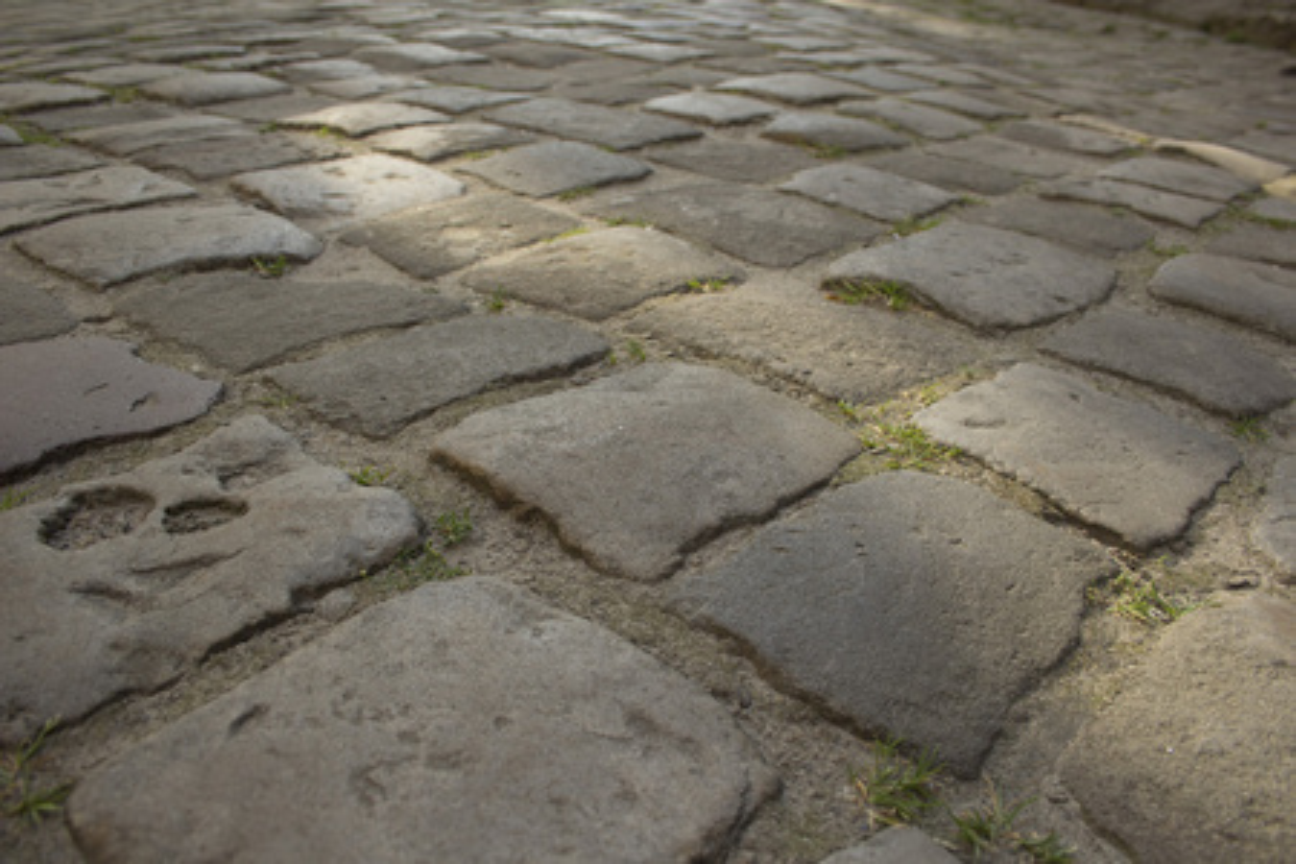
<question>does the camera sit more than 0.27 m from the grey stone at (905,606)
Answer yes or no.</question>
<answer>yes</answer>
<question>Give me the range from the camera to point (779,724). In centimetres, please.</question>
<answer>53.1 cm</answer>
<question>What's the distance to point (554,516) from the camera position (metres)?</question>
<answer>0.622 m</answer>
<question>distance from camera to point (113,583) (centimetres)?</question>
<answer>56.1 cm</answer>
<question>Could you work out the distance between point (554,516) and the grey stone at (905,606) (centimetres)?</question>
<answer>17.6 cm</answer>
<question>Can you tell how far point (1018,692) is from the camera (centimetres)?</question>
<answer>55.0 cm</answer>
